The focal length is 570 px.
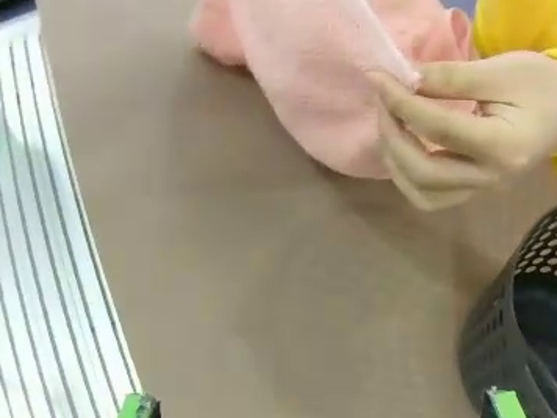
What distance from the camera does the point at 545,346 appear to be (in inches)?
24.05

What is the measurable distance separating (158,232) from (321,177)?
207mm

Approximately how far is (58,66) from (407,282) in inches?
22.14

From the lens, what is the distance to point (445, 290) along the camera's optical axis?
63.9cm

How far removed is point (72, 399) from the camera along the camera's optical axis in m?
0.701

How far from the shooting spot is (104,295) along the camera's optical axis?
0.762 m

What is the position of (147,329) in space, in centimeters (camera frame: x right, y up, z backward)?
(-14.5, -13.1, -60.7)

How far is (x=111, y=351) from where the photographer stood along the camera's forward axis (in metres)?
0.731

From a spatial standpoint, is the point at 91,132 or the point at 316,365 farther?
the point at 91,132

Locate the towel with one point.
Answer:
(299, 46)

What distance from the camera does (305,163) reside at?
701 mm

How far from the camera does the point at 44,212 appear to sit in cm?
81.7

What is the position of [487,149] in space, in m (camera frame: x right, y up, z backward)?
(0.119, 0.035, -0.309)

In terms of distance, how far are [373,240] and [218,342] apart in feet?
0.709

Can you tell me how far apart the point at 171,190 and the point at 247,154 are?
105 millimetres

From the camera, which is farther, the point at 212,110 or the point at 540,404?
the point at 212,110

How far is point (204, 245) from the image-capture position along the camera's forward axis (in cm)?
65.2

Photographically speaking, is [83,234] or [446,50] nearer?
[446,50]
